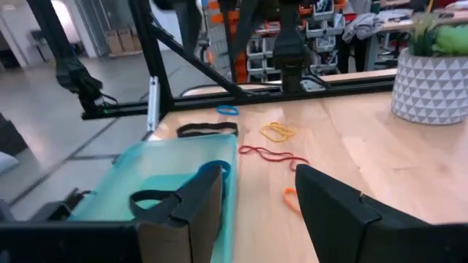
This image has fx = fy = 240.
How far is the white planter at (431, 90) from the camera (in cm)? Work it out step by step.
True size ≈ 12.1 cm
Edges: (427, 124), (436, 58)
Apparent size = √((436 - 427)² + (124 - 58)²) = 67 px
Distance = focal length · true size / apparent size = 240 · 12.1 / 67 = 43.3 cm
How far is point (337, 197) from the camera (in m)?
0.07
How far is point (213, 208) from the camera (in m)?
0.08
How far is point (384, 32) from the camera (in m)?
1.88
